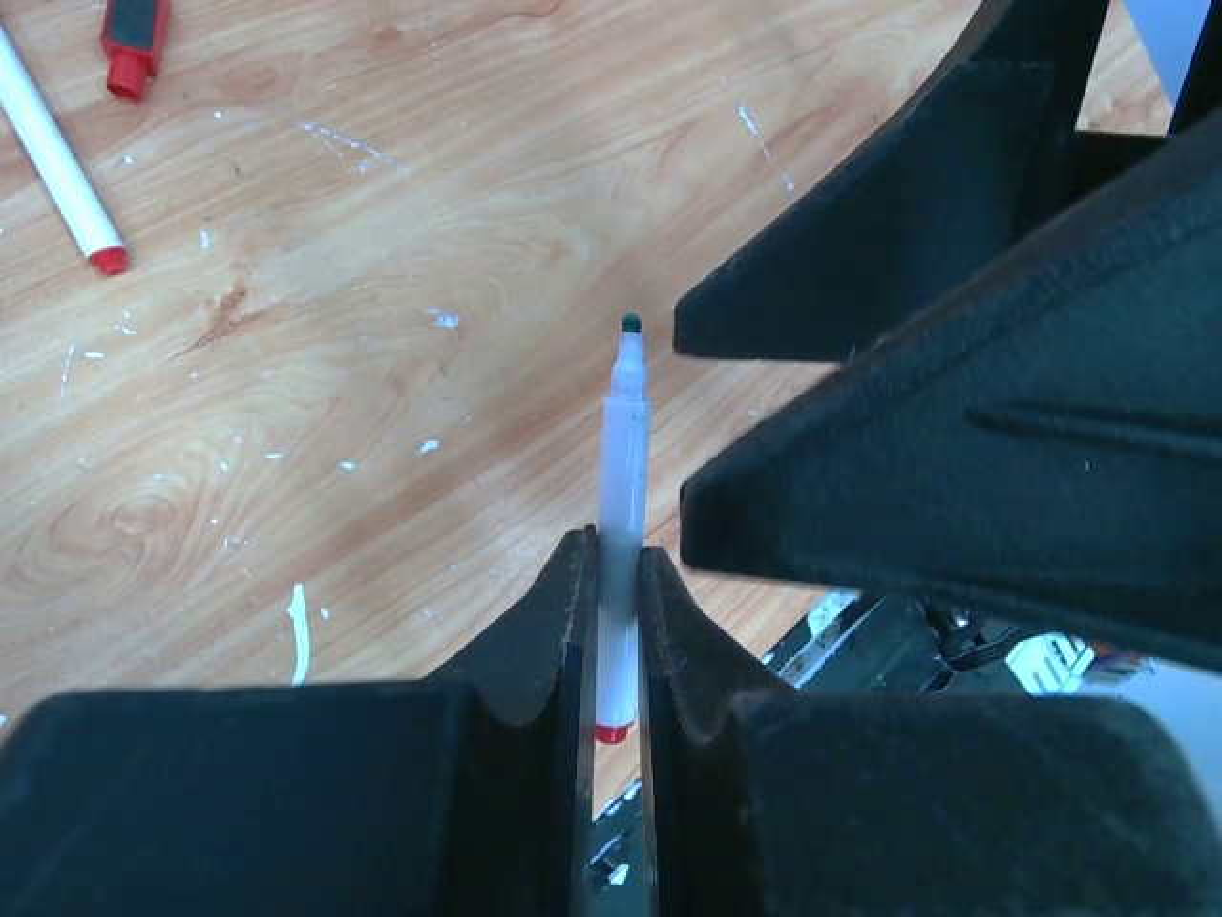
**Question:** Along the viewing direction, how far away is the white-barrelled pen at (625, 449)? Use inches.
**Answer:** About 5.5 inches from the camera.

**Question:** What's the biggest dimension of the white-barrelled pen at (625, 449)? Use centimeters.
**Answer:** I'd guess 8.7 centimeters.

